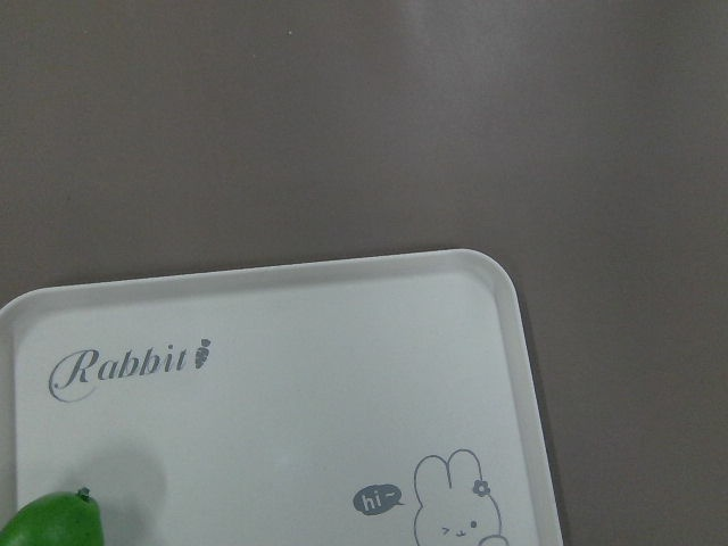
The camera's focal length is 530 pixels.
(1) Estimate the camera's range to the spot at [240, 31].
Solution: 13.9 inches
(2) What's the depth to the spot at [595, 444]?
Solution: 13.3 inches
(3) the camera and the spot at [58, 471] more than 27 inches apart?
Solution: no
